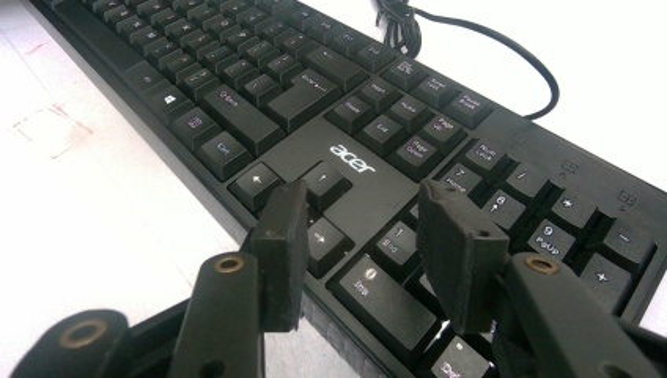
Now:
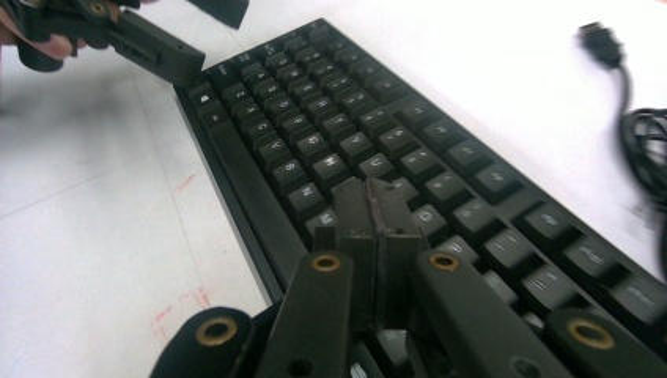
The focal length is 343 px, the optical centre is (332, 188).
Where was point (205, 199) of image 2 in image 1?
[55, 56]
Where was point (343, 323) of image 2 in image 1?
on the gripper
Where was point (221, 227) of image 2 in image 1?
[71, 70]
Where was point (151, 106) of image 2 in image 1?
out of view
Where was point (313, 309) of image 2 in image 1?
on the gripper
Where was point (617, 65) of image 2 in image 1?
out of view
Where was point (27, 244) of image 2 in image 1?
out of view
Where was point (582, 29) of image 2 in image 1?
out of view
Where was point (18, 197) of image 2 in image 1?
out of view
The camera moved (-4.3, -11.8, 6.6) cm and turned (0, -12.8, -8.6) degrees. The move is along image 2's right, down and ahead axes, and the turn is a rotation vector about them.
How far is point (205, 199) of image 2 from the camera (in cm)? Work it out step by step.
In image 1: (55, 56)
Lens distortion: small
Without the rotation = (55, 56) rotated by (0, 12.8, 8.6) degrees = (182, 43)
Shift in y = 43 - 199 = -156 px
Pixels from centre = 43 - 188 = -145 px
Depth = (focal length * move down - pixels from centre * move ahead) / shift = (343 * (-11.8) - (-145) * 6.6) / (-156) = (-4047.4 - (-957)) / (-156) = -3090.4 / (-156) = 19.8 cm
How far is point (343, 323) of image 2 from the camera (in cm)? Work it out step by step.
In image 1: it moves with the camera, so can't triangulate
Estimated depth ~ 5.5 cm
